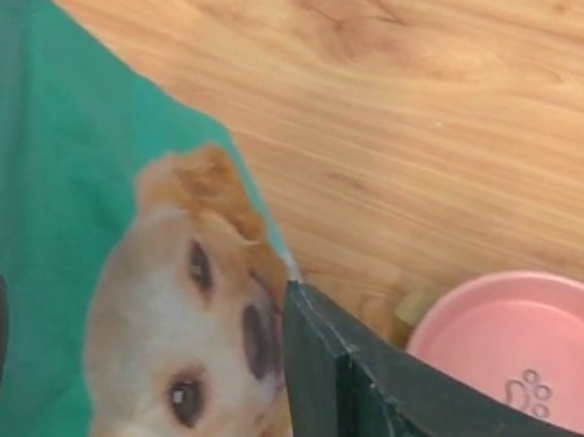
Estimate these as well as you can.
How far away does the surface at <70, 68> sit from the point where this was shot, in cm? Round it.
18 cm.
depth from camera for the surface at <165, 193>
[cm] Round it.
21 cm.
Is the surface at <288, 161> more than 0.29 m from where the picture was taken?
Yes.
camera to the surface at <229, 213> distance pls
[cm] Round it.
24 cm.
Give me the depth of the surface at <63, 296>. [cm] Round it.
17 cm.
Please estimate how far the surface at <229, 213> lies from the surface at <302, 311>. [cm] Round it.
12 cm.
